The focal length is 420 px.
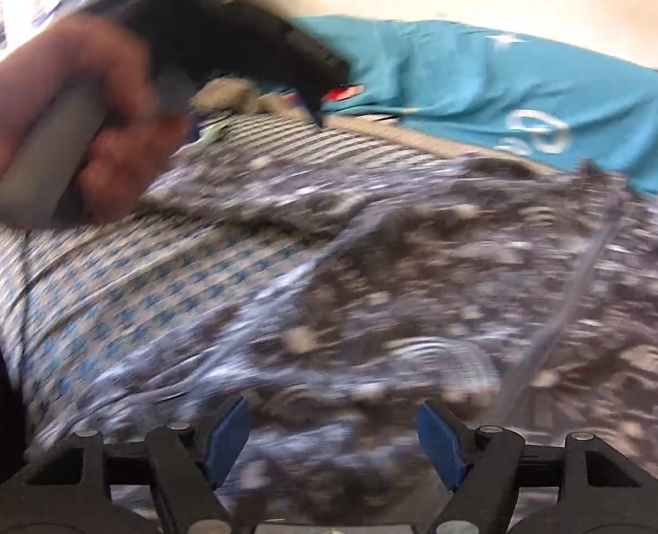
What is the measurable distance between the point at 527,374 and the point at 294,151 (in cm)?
40.0

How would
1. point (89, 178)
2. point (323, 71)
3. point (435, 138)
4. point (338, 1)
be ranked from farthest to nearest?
1. point (338, 1)
2. point (435, 138)
3. point (323, 71)
4. point (89, 178)

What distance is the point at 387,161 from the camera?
475 millimetres

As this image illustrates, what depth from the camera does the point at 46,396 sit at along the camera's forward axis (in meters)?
0.20

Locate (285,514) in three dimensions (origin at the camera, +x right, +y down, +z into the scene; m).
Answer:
(-0.016, 0.087, 0.130)

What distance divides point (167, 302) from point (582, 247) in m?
0.30

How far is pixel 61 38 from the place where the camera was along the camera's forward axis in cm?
10.7

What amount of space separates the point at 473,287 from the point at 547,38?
438 millimetres

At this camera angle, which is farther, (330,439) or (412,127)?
(412,127)

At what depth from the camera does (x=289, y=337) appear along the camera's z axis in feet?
0.72

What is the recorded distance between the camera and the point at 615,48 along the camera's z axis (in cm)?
39.8

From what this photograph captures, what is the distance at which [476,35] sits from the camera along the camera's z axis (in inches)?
18.34

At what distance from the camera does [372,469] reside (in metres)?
0.15

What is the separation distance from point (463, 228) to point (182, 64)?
0.22 meters

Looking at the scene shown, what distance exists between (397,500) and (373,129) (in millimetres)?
497

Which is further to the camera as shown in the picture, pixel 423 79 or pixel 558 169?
pixel 423 79

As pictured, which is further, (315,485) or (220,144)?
(220,144)

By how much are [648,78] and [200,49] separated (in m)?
0.46

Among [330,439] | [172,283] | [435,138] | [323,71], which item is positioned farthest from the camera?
[435,138]

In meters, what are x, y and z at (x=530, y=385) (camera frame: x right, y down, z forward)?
(0.100, 0.057, 0.186)

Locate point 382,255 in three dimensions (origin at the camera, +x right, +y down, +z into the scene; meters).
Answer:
(0.035, -0.008, 0.276)

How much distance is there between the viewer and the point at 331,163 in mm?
468

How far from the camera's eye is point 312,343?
0.706 feet
